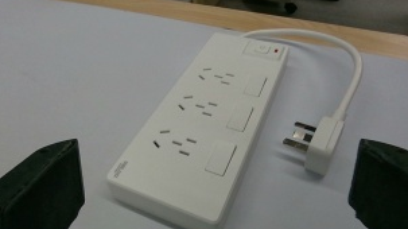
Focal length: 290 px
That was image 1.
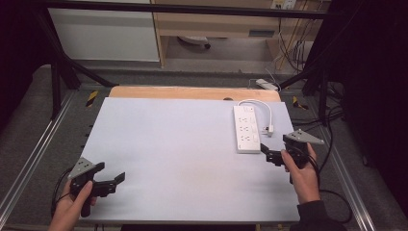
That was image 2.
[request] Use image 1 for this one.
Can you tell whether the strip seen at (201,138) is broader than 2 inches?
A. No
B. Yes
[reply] B
